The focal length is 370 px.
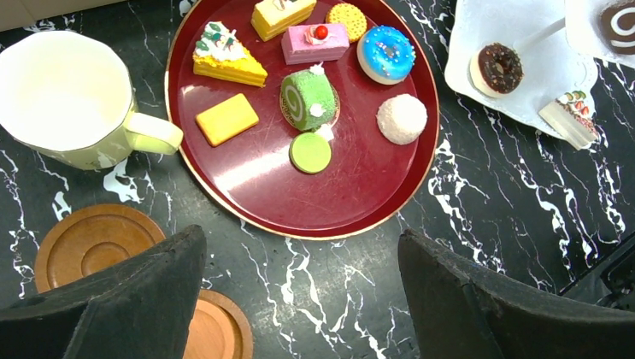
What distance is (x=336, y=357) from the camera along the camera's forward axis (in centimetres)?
38.0

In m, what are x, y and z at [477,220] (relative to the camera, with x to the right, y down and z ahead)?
(0.199, 0.051, 0.465)

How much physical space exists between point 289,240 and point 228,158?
0.345 ft

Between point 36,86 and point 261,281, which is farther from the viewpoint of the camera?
point 261,281

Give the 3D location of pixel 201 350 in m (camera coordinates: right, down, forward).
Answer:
(-0.105, 0.153, 0.324)

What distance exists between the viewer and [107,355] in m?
0.074

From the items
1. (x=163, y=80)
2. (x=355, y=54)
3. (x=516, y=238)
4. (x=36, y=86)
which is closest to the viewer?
(x=36, y=86)

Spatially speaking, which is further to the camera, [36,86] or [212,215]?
[212,215]

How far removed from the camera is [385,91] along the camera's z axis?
445 mm

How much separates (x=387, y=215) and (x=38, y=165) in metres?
0.338

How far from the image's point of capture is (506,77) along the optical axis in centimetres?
48.0

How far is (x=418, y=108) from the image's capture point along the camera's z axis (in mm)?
422

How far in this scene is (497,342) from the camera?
7.3 centimetres

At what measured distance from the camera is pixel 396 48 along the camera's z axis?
0.428 meters

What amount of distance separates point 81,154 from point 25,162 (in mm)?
119

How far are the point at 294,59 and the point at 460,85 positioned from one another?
0.696 ft

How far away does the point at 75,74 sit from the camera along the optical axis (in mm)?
241

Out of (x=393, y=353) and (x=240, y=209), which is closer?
(x=240, y=209)

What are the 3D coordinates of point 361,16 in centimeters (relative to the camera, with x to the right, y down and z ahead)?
(5.2, -19.2, 44.0)

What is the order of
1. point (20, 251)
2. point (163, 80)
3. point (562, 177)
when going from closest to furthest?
point (20, 251)
point (163, 80)
point (562, 177)

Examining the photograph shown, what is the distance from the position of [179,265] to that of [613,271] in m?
0.617

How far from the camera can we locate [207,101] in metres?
0.375

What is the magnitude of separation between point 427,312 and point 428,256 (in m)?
0.018
